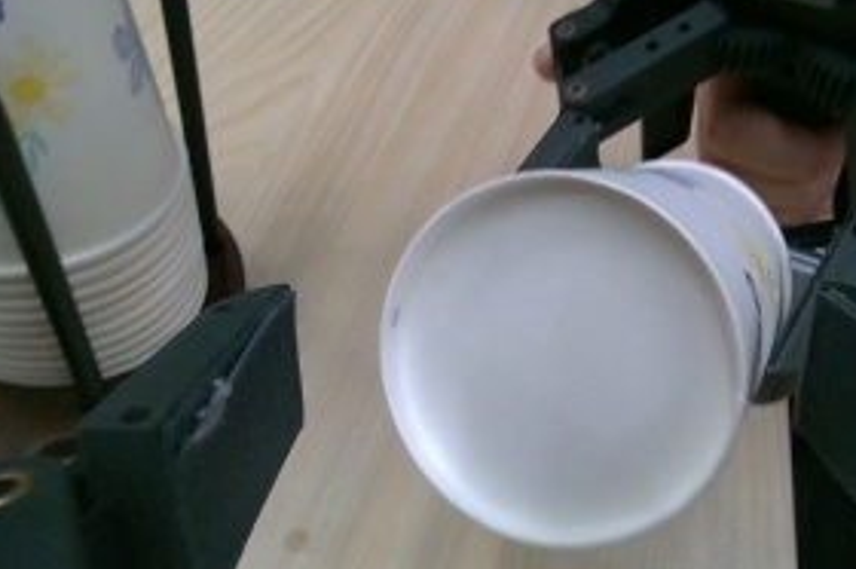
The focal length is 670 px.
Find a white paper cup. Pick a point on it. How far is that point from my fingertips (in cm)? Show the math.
Where the fingertips would meet: at (543, 322), depth ≈ 11.4 cm
White paper cup: at (582, 313), depth ≈ 9.3 cm
Ahead = object depth − fingertip depth = 9.3 − 11.4 = -2.1 cm
Right of the fingertips ≈ 0.4 cm
Down from the fingertips ≈ -0.3 cm
Distance = √(ahead² + right² + down²) = √((-2.1)² + 0.4² + (-0.3)²) = 2.2 cm
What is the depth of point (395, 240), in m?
0.266
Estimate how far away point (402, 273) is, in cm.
10.2
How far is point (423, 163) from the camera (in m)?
0.299
